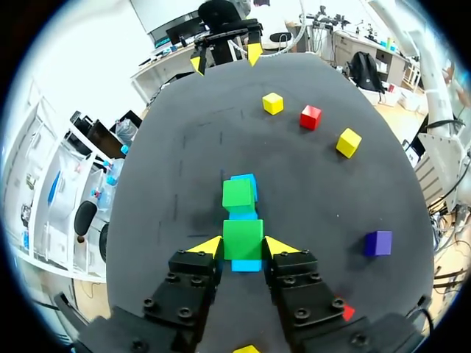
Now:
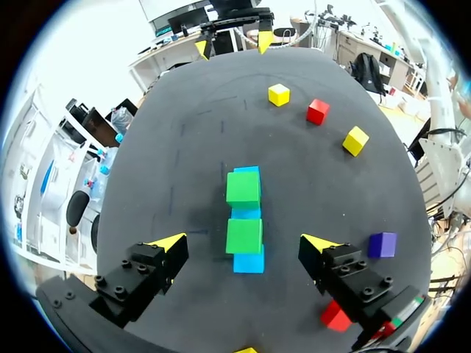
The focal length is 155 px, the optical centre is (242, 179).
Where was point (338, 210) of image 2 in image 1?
[331, 211]
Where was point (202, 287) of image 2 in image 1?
hidden
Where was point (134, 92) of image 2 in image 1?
[137, 104]
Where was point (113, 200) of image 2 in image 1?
[121, 209]
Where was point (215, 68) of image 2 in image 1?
[212, 80]
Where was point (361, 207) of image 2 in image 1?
[355, 207]
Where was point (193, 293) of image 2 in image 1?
hidden
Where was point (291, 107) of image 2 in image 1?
[285, 115]
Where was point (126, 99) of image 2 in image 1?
[130, 111]
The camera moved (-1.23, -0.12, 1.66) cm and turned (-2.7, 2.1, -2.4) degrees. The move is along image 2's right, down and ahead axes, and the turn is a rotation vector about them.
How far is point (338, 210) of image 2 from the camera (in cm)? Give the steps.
Match in image 1: (331, 211)
Lens distortion: too large to triangulate
Depth ~ 17.2 cm
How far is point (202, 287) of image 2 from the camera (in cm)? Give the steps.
Match in image 1: hidden, so can't triangulate
Depth ~ 15.6 cm
